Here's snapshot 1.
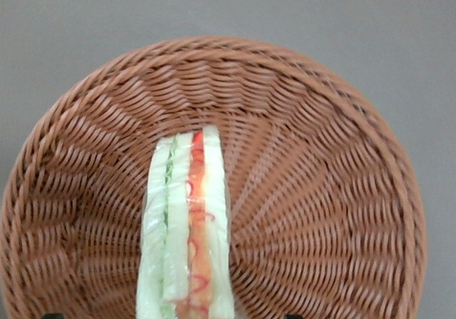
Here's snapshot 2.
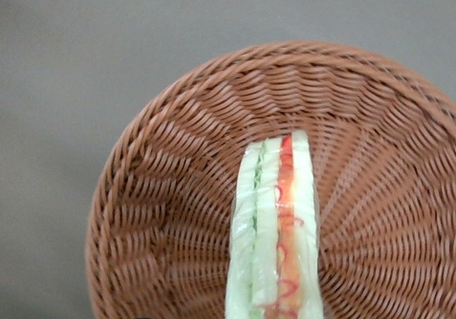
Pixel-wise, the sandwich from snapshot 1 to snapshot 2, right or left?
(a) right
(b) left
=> a
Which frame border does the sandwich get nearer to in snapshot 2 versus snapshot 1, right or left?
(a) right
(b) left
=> a
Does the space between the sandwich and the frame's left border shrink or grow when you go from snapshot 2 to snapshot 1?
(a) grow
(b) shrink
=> b
